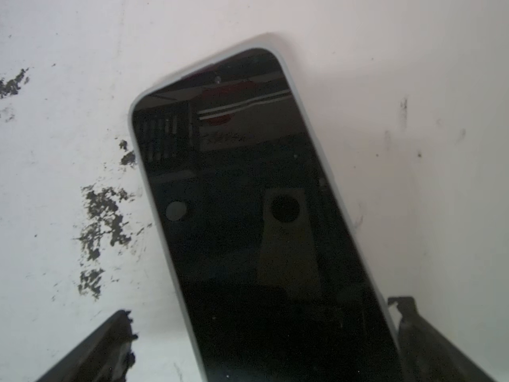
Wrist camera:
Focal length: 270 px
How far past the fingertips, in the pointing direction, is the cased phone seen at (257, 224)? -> roughly 0.031 m
